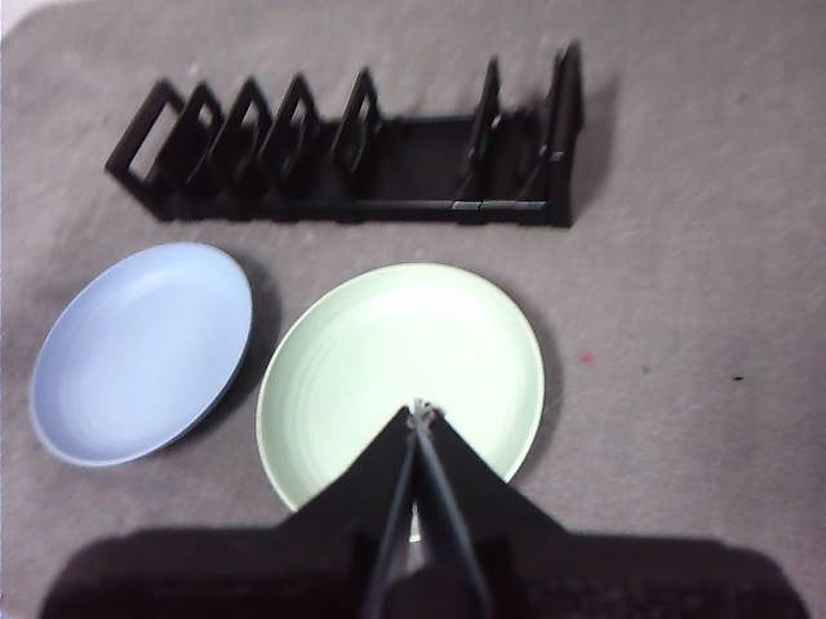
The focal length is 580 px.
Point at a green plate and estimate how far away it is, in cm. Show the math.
Position in the image: (402, 374)
Endpoints: (258, 399), (542, 359)
Size in the image = √((542 - 258)² + (399 - 359)²) = 287 px
True size ≈ 20.6 cm
Depth = focal length × true size / size in the image = 580 × 20.6 / 287 = 41.6 cm
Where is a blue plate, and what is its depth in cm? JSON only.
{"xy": [140, 350], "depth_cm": 50.1}
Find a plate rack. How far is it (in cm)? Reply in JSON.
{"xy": [355, 143], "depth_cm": 53.4}
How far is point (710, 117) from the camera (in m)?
0.47
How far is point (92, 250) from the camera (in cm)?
58.4
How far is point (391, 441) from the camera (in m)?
0.11
